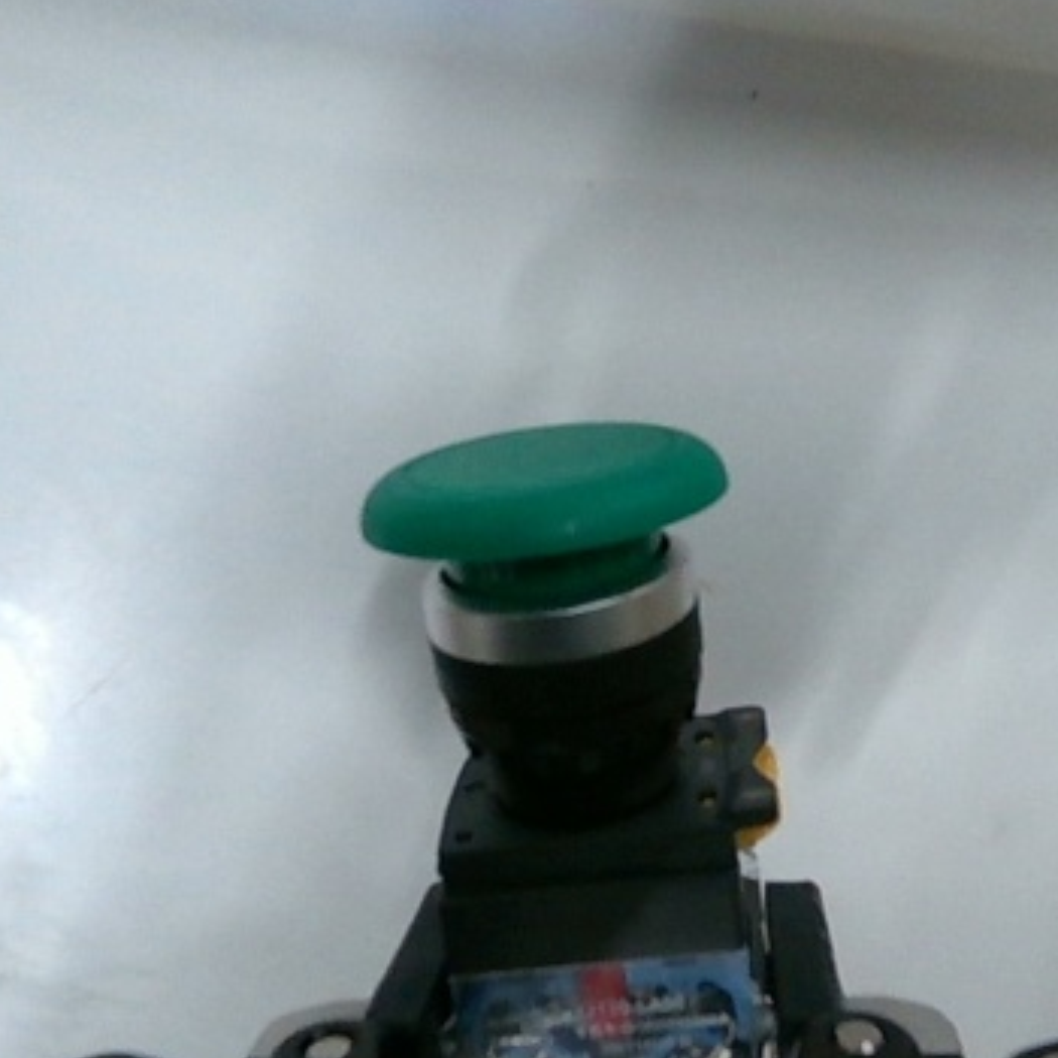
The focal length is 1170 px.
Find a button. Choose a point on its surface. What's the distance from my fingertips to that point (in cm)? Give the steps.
Where the fingertips would meet: pixel (622, 944), depth ≈ 16.4 cm
Button: pixel (542, 503), depth ≈ 11.3 cm
Forward = object depth - fingertip depth = 11.3 - 16.4 = -5.1 cm
Right of the fingertips ≈ -0.4 cm
Down from the fingertips ≈ -6.1 cm
Straight-line distance = sqrt(forward^2 + right^2 + down^2) = sqrt((-5.1)^2 + (-0.4)^2 + (-6.1)^2) = 8.0 cm
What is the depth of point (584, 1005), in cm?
12.1
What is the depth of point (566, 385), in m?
0.18
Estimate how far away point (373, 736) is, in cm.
18.5
